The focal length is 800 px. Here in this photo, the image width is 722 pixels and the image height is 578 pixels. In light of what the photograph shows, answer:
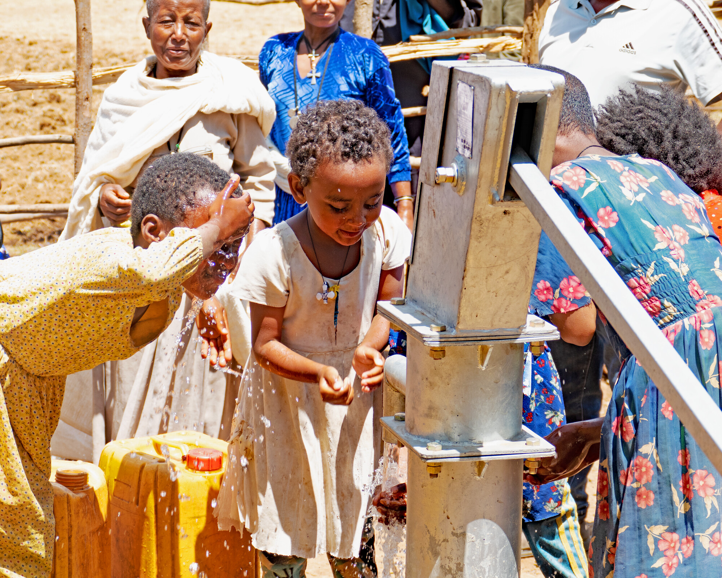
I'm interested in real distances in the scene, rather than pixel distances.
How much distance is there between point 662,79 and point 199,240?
245 centimetres

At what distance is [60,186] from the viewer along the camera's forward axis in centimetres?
1046

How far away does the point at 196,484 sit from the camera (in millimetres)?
2570

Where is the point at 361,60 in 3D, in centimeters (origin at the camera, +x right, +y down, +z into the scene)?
(0, -108, 382)

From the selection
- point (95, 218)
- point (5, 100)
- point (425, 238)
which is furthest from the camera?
point (5, 100)

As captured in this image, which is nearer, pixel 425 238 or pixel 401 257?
pixel 425 238

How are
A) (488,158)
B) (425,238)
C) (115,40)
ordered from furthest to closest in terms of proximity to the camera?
1. (115,40)
2. (425,238)
3. (488,158)

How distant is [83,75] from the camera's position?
548 cm

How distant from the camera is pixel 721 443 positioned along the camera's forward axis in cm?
82

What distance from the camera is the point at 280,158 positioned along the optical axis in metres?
3.75

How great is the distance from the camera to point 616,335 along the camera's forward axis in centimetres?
175

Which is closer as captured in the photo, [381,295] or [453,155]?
[453,155]

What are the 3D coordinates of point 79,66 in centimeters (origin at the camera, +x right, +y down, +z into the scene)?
(-193, -152, 549)

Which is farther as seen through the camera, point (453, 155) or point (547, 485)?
point (547, 485)

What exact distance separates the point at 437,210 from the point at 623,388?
0.75 metres

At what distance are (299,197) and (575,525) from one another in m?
1.40

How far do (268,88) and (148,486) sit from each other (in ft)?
6.87

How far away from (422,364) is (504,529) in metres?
0.29

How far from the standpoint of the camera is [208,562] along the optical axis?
2.60 m

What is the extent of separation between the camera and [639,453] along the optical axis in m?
1.66

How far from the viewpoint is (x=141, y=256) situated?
1.84 m

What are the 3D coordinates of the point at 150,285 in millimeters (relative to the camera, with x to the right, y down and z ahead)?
(-482, -9, 1841)

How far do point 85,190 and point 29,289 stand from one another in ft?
4.91
